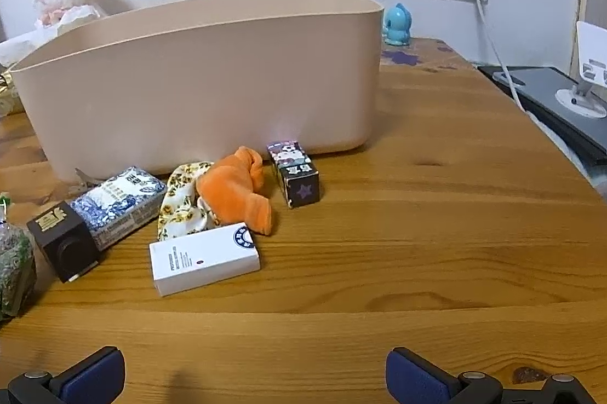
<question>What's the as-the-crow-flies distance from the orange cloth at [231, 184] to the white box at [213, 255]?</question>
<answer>4.9 centimetres</answer>
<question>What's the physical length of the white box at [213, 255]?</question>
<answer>5.7 centimetres</answer>
